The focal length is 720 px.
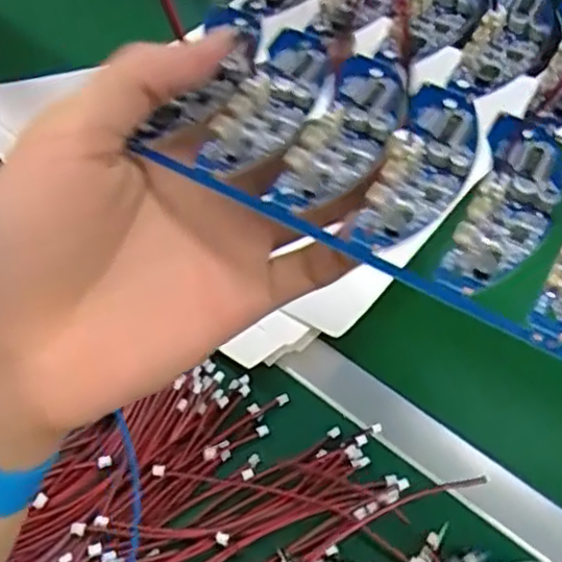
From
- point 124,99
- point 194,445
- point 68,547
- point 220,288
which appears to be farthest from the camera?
point 194,445

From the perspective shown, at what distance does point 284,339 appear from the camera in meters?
0.522

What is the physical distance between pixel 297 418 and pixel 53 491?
0.532ft

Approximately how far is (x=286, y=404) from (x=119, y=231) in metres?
0.311

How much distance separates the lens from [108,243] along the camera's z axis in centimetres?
22.2

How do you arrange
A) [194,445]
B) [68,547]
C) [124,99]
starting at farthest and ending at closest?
[194,445], [68,547], [124,99]

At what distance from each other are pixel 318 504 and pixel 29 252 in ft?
1.004

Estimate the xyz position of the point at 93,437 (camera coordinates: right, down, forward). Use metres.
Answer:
(-0.120, 0.100, 0.475)

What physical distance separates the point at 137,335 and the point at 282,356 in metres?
0.320

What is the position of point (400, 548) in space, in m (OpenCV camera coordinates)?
(0.070, 0.156, 0.431)

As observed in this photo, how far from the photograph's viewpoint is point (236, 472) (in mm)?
474

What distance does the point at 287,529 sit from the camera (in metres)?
0.452

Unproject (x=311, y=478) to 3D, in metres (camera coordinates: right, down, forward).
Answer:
(0.020, 0.125, 0.469)

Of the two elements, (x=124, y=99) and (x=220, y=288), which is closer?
(x=124, y=99)

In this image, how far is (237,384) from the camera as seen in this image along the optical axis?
20.18 inches

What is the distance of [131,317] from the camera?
0.742ft

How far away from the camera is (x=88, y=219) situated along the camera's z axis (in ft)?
0.703

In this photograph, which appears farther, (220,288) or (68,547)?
(68,547)

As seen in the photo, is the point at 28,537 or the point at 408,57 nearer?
the point at 408,57

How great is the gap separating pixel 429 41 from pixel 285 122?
6.0cm

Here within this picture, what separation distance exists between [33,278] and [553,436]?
1.900 ft

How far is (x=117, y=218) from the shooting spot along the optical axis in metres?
0.223

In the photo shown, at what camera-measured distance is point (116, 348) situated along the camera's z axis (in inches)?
8.80
